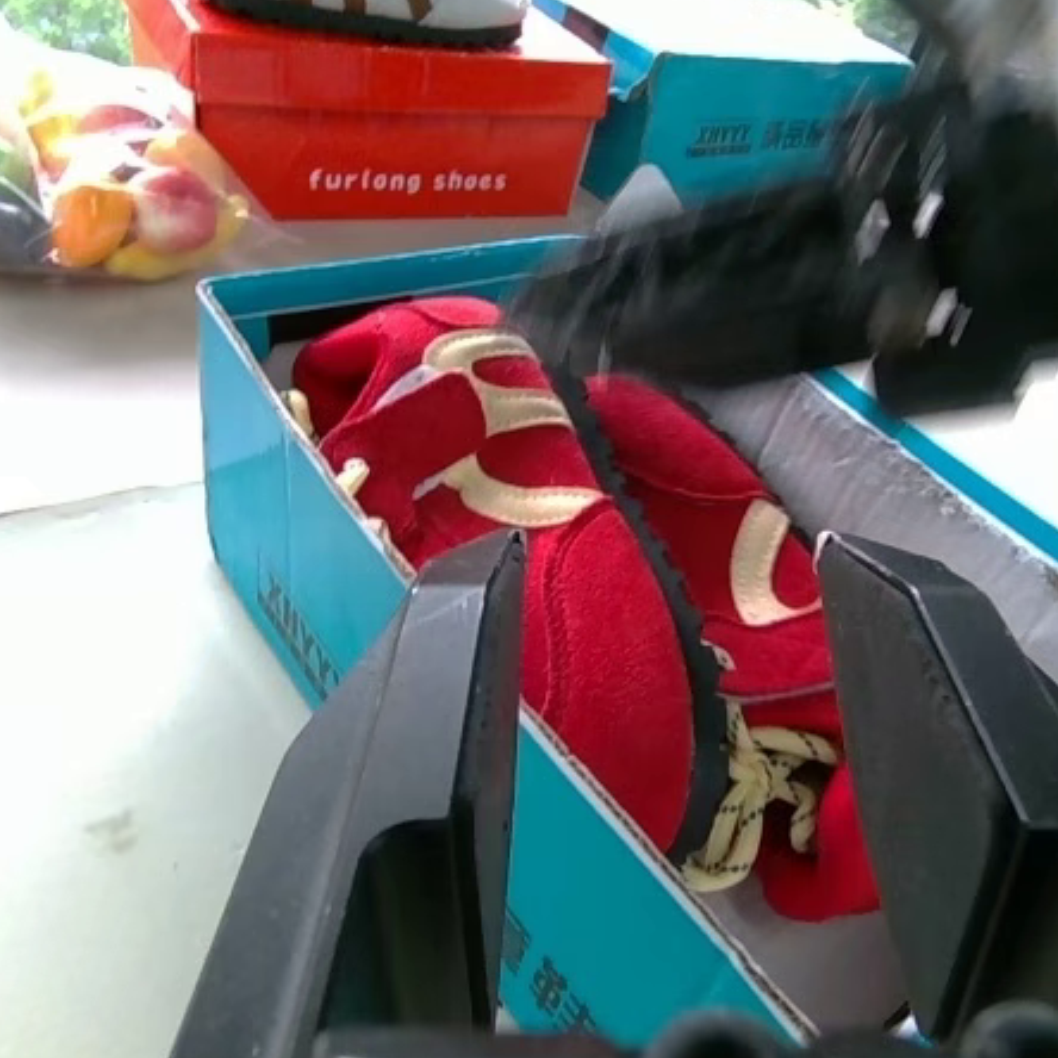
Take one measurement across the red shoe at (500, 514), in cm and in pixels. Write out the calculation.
Physical size ≈ 13.7 cm
Opposite edges: (368, 315), (708, 825)
Apparent size = √((708 − 368)² + (825 − 315)²) = 613 px
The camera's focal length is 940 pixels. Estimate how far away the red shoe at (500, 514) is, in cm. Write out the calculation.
Distance from the camera = focal length × physical size / apparent size = 940 × 13.7 / 613 = 21.0 cm
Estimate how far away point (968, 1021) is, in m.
0.068
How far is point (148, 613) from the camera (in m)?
0.262
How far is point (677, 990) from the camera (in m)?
0.136
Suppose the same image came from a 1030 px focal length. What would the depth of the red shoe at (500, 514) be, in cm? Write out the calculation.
Distance from the camera = focal length × physical size / apparent size = 1030 × 13.7 / 613 = 23.0 cm
